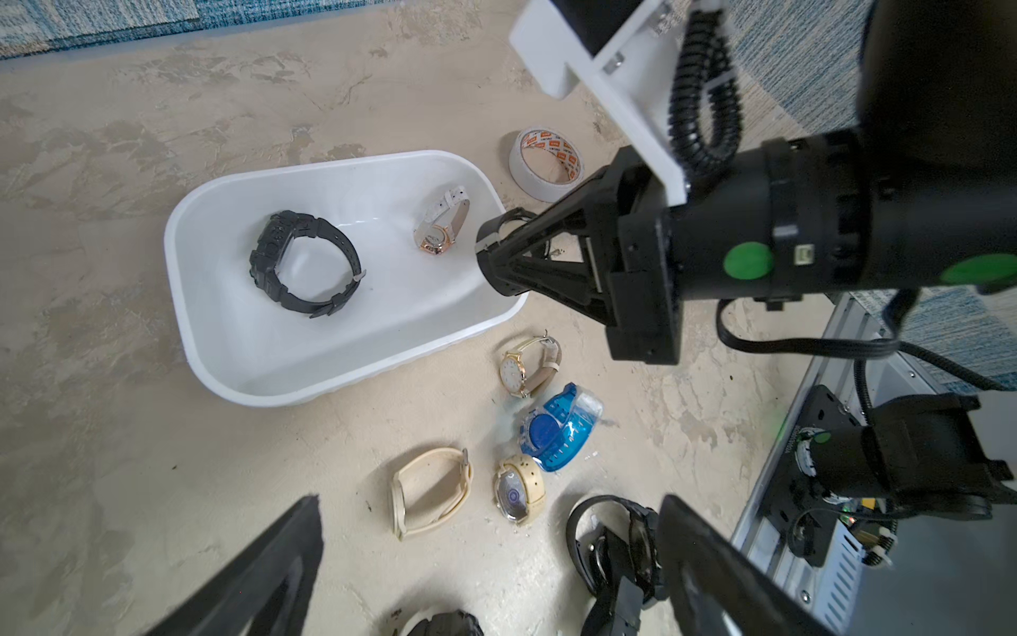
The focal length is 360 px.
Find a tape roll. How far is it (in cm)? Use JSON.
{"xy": [545, 191], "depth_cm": 41.2}
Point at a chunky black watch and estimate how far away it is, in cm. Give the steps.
Pixel: (287, 226)
Endpoints: (283, 306), (330, 224)
Span in pixels = √((330 − 283)² + (306 − 224)²) = 95 px
True span ≈ 7.5 cm
Distance = focal length × true span / span in pixels = 360 × 7.5 / 95 = 28.4 cm
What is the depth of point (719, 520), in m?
0.333
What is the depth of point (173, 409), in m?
0.244
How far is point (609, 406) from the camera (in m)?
0.344
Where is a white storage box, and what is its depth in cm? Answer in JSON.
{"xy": [270, 356], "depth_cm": 27.2}
